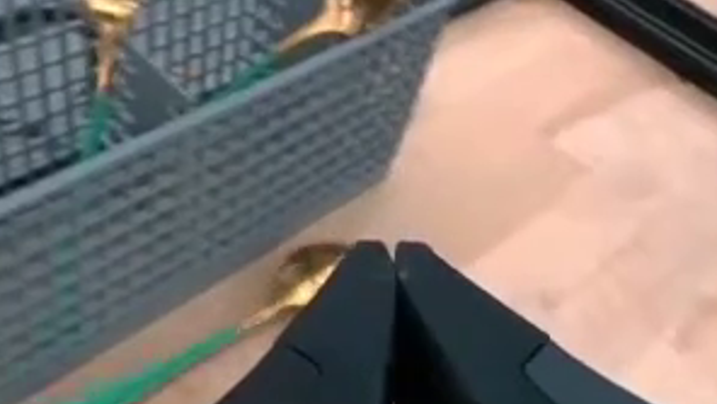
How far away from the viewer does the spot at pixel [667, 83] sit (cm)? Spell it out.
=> fifty-nine centimetres
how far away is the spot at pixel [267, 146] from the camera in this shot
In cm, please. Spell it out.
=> thirty-four centimetres
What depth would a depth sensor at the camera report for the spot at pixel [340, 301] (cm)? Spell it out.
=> nine centimetres
